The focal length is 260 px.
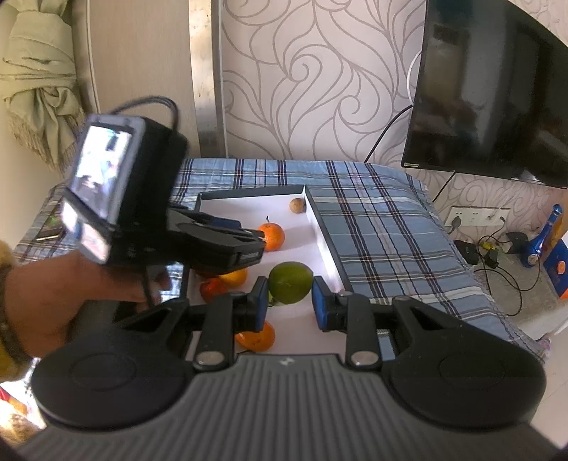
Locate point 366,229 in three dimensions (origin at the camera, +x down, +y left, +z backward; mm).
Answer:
(18, -120, -392)

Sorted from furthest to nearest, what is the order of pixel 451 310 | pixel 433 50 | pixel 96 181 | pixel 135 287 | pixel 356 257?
pixel 433 50 → pixel 356 257 → pixel 451 310 → pixel 135 287 → pixel 96 181

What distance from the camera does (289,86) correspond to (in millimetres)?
569

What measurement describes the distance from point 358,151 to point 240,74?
1.189ft

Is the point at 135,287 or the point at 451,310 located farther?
the point at 451,310

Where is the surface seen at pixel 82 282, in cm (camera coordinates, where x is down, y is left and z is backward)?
(3.9, 12.2, -11.8)

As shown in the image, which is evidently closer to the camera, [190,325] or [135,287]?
[190,325]

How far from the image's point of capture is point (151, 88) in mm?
504

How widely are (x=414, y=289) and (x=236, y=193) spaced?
11.56 inches

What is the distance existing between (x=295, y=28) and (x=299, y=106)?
0.650 feet

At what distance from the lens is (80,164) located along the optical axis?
123 mm

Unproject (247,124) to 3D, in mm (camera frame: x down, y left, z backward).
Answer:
(-233, 101, -627)

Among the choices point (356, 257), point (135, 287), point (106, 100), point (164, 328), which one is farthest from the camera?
point (106, 100)

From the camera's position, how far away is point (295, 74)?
0.55 meters

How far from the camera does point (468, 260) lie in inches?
32.13

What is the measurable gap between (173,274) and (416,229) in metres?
0.37

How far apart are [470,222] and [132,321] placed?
41.58 inches

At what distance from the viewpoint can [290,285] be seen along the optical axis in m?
0.14

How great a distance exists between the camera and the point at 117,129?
0.11 m

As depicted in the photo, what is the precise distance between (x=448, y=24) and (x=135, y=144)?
632 millimetres

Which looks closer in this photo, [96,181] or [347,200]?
[96,181]

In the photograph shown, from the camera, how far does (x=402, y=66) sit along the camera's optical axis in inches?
20.74

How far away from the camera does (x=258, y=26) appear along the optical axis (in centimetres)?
47.5
